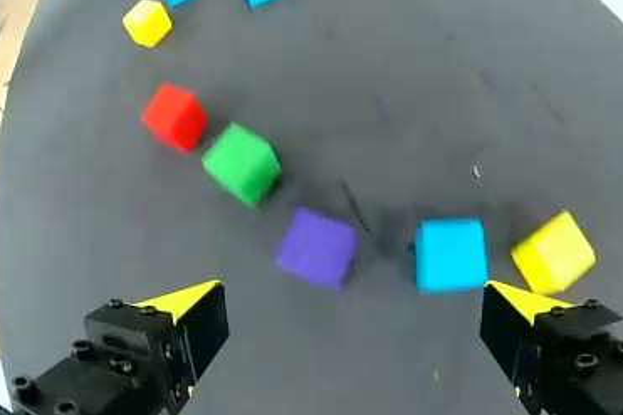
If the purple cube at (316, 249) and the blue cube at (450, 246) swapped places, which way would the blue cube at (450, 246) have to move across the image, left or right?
left
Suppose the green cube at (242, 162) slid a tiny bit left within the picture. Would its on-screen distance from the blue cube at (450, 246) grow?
yes
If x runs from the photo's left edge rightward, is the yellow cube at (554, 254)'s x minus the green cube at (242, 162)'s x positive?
yes
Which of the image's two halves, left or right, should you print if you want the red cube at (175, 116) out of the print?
right
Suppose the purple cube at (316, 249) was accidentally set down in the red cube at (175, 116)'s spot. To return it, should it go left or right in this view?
right
